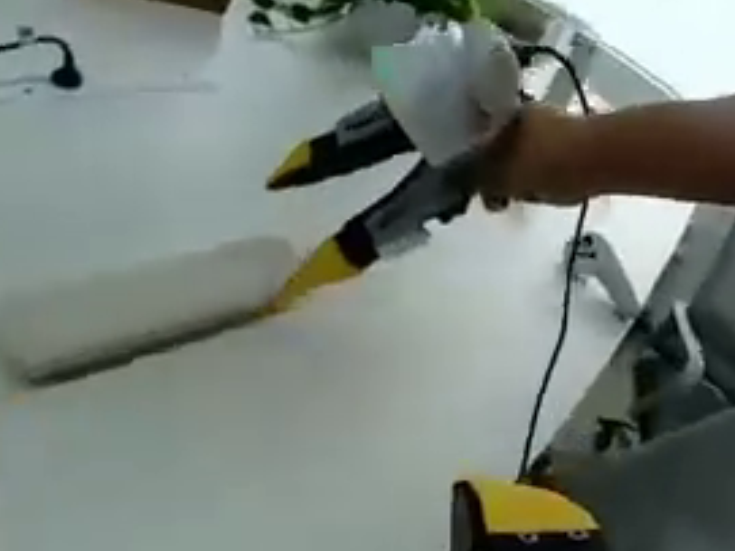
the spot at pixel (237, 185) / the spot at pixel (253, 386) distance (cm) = 23.9
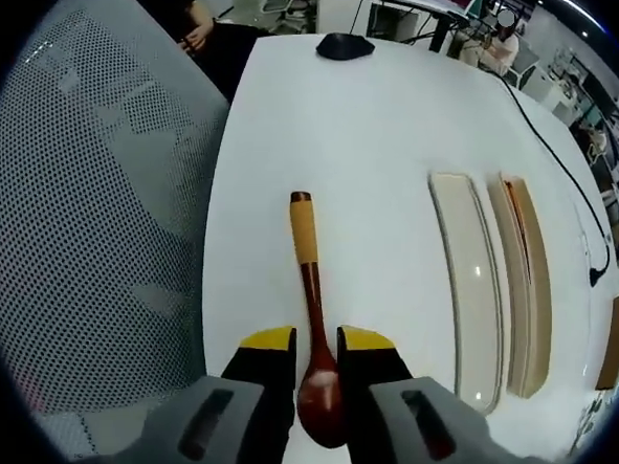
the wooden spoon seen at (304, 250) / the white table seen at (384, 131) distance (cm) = 14.5
